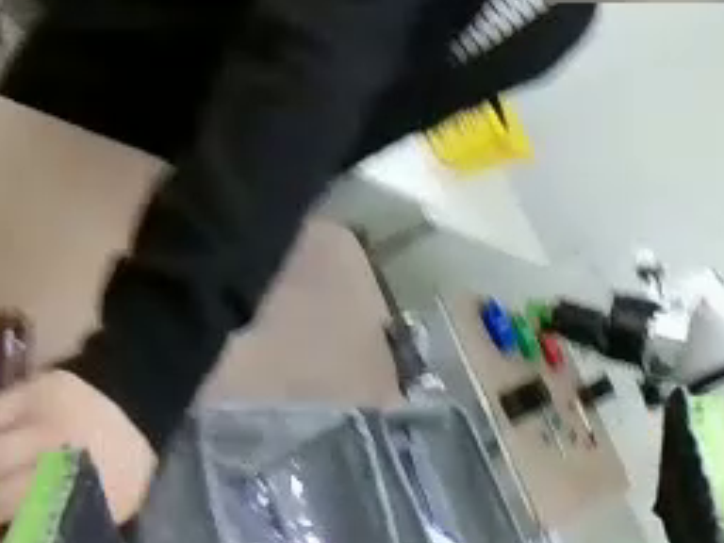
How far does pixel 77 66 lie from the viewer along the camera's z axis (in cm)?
106.0

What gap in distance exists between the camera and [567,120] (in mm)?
3896

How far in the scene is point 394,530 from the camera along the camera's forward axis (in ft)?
3.153

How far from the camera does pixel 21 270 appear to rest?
0.737 meters

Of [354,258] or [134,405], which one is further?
[354,258]

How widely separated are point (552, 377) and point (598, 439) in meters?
0.309

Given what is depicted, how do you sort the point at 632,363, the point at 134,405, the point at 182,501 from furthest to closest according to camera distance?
the point at 632,363, the point at 182,501, the point at 134,405

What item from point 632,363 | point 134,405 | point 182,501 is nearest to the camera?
point 134,405

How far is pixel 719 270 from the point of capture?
3.591m

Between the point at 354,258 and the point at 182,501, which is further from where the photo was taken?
the point at 354,258

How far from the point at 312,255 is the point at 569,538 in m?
1.318

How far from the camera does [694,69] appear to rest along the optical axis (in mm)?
3679

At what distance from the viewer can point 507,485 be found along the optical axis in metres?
2.174

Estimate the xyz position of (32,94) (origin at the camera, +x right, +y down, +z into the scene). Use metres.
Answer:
(-0.367, -0.193, 1.091)

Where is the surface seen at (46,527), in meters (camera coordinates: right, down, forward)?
(-0.038, 0.032, 0.120)

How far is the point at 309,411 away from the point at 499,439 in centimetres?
146.9

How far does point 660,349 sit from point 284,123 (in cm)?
73.9

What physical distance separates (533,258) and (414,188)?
1262 mm

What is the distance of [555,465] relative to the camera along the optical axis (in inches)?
96.69

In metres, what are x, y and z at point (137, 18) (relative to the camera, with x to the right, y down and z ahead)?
(-0.234, -0.262, 1.029)

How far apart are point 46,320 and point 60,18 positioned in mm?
475

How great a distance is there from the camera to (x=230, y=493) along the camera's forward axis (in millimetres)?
801

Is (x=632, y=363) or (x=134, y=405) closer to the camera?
(x=134, y=405)
